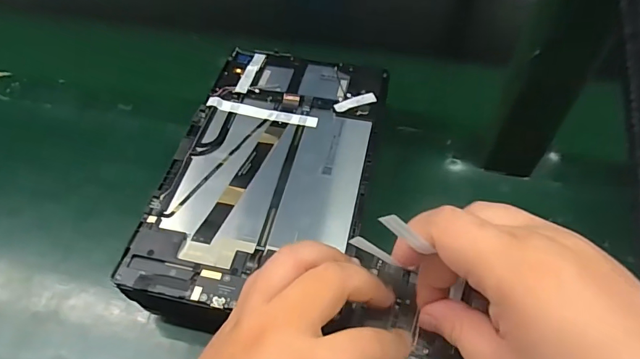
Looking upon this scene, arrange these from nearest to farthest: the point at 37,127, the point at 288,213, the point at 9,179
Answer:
the point at 288,213 < the point at 9,179 < the point at 37,127

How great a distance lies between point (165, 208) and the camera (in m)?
0.306

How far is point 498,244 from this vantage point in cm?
16.1

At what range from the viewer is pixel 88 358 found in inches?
11.68

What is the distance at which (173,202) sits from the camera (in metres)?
0.310

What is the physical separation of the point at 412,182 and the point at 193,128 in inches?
7.57

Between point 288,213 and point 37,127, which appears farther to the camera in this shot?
point 37,127

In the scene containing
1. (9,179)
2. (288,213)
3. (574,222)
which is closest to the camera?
(288,213)

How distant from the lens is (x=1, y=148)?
0.415m

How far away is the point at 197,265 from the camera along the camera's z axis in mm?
277

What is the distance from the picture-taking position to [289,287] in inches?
7.63

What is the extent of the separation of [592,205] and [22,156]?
50.1cm

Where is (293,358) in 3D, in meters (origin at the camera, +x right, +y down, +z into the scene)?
(-0.011, 0.073, 0.175)

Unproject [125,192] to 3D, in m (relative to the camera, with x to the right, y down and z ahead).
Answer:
(-0.176, 0.011, 0.390)

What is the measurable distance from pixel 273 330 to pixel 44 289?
0.772 feet

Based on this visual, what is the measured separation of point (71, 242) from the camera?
346 millimetres

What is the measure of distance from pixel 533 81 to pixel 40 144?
42.8 centimetres

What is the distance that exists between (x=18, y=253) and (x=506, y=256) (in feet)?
1.191

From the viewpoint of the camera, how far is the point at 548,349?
150 millimetres

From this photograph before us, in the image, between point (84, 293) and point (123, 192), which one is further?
point (123, 192)

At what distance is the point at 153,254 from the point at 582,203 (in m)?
0.332

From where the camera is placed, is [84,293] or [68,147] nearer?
[84,293]

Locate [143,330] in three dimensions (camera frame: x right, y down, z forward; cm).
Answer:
(-12.6, 10.7, 30.7)
